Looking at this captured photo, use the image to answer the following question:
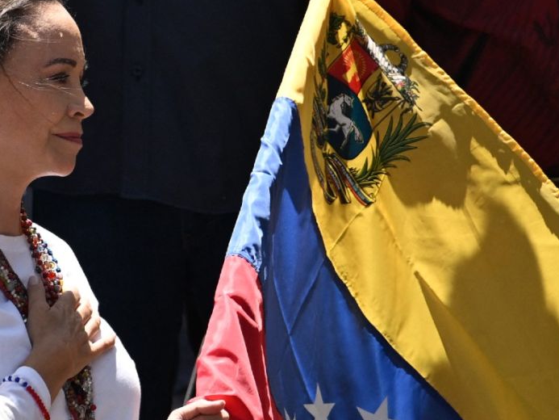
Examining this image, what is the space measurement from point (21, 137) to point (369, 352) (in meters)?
1.21

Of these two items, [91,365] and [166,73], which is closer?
[91,365]

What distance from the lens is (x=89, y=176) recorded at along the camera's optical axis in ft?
21.9

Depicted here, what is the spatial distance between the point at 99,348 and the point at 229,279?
29cm

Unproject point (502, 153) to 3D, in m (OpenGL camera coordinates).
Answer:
(0.53, 0.13, -5.99)

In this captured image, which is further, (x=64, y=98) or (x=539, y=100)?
(x=539, y=100)

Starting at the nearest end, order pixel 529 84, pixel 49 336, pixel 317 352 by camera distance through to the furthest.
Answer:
pixel 49 336 → pixel 317 352 → pixel 529 84

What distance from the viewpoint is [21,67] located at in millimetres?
4510

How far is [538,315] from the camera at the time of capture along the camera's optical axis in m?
5.76

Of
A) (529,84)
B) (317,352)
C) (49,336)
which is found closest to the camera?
(49,336)

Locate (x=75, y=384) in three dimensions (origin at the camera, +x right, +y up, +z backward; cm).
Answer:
(-37, -31, -451)

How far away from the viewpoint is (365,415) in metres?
5.30

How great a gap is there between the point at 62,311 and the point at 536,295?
1.62m

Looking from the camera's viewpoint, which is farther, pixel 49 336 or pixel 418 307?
pixel 418 307

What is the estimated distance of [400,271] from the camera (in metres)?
5.73

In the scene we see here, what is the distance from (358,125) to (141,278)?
109cm

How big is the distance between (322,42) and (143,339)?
4.20ft

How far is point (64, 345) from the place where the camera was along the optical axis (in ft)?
14.3

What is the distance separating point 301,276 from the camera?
523cm

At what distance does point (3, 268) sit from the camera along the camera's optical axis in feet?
14.6

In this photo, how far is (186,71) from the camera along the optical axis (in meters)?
6.73

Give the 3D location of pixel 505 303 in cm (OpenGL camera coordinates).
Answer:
(52, -21, -576)

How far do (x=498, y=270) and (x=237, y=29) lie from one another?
1.30 metres
